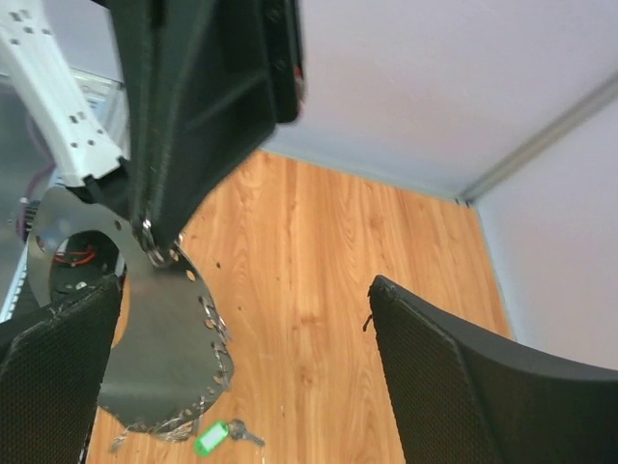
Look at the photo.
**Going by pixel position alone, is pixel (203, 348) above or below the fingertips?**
below

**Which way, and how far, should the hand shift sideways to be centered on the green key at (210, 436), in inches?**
2.2 inches to the left

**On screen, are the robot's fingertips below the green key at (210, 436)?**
no

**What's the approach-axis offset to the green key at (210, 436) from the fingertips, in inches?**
2.2 inches

